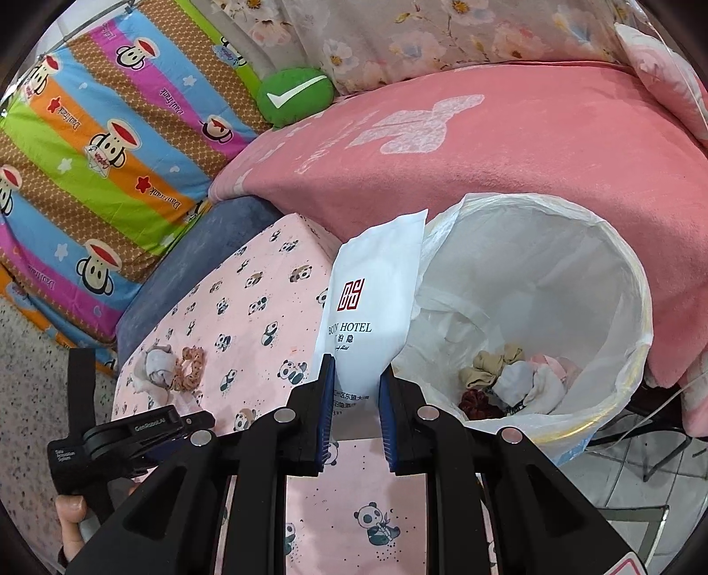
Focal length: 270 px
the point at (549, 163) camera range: 216 mm
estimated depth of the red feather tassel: Red feather tassel not visible
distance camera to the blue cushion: 693 mm
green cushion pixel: (294, 95)
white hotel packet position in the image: (371, 304)
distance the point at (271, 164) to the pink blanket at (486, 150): 569 mm
